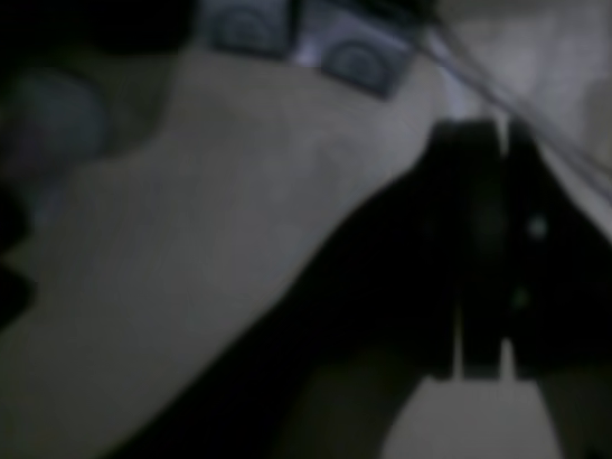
### Can you measure point <88, 287> to point <270, 94> (centimetres)?
Roughly 43.4 cm in a straight line.

### Camera-to-point <270, 94> range (centimetres)?
Looks like 79.5 cm.

### What depth does the camera see point <247, 260> at (centimetres)?
Estimated at 92.9 cm.

### In this picture, how far from the camera is point <124, 342> (centimetres)?
The depth is 106.4 cm.

### Taking 54 cm as the threshold, is point <93, 368> beyond it from the camera?
yes

### What's the depth of point <207, 162> in this frame (centimetres)?
Close to 87.0 cm.

### How far from the camera would you say point <88, 287> is (centimetres)?
Depth: 102.9 cm.

### the depth at point <122, 319> (centimetres)?
104.3 cm.

